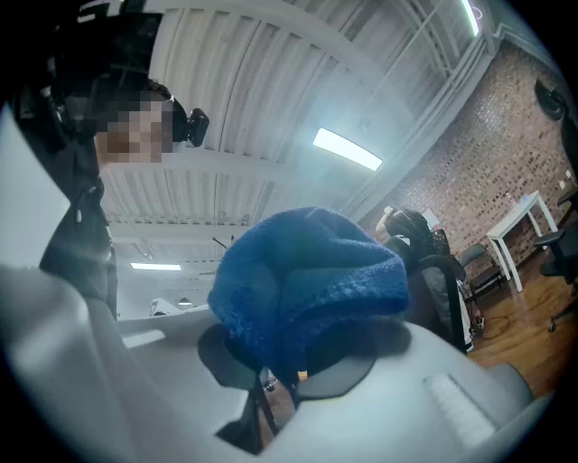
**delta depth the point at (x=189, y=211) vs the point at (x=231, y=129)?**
80 centimeters

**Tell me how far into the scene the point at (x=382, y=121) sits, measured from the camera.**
160 centimeters

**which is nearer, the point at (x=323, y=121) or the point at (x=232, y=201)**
The point at (x=323, y=121)

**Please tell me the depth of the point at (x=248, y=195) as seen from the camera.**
232 centimeters

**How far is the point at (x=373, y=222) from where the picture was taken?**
256 centimeters

